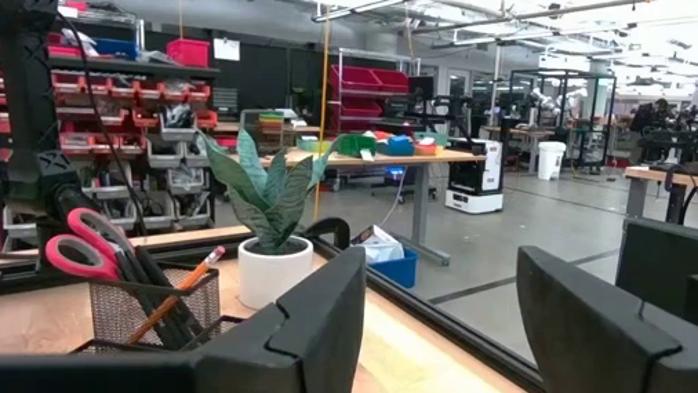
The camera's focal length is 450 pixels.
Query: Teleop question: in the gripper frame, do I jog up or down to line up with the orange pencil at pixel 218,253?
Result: Move the gripper down.
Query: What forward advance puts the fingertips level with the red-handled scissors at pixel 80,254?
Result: 26.6 centimeters along the approach axis.
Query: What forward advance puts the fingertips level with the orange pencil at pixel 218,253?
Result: 27.3 centimeters along the approach axis.
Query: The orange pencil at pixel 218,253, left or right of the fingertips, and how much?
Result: That's 17.7 centimeters left.
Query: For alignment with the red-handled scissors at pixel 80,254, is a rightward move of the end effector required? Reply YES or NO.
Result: NO
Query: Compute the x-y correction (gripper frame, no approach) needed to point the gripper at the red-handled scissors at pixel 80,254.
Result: It's 30.4 centimeters left and 14.6 centimeters down.
